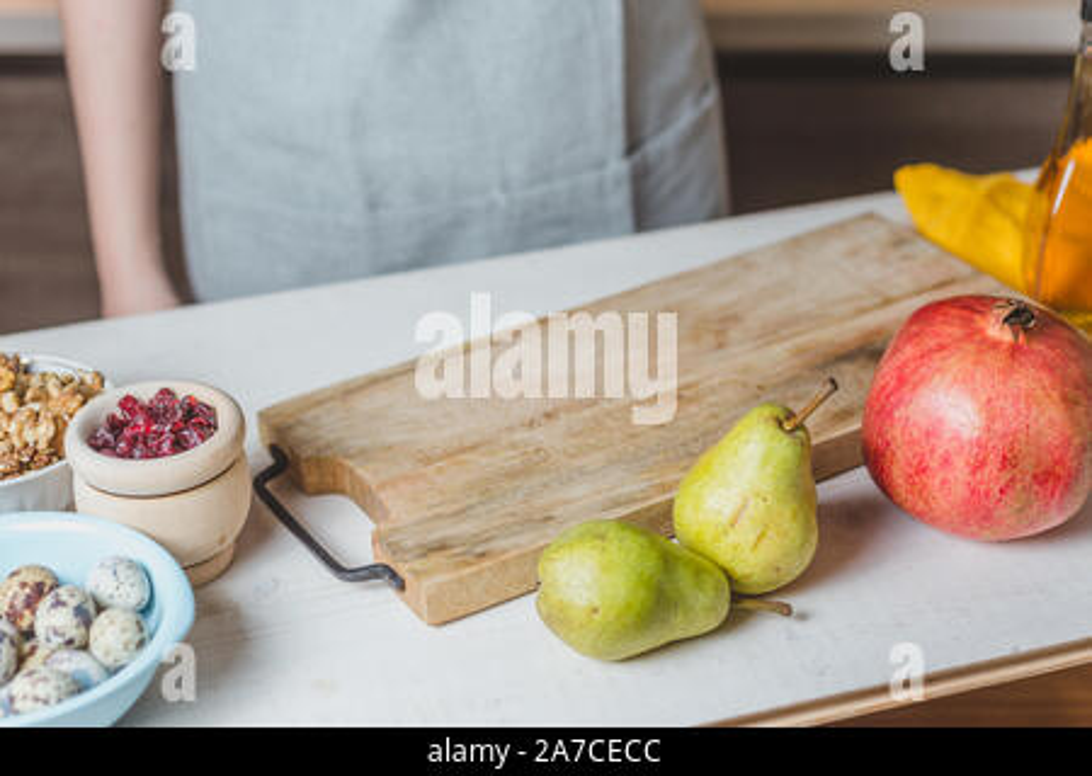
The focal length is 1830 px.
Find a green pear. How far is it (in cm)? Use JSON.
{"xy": [755, 500], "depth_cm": 77.2}
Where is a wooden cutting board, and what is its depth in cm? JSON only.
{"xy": [595, 449], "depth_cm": 86.4}
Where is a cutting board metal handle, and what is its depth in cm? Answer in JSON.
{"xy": [311, 539], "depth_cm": 82.3}
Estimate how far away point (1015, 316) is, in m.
0.796
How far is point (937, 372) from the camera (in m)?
0.802
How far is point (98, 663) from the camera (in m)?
0.723
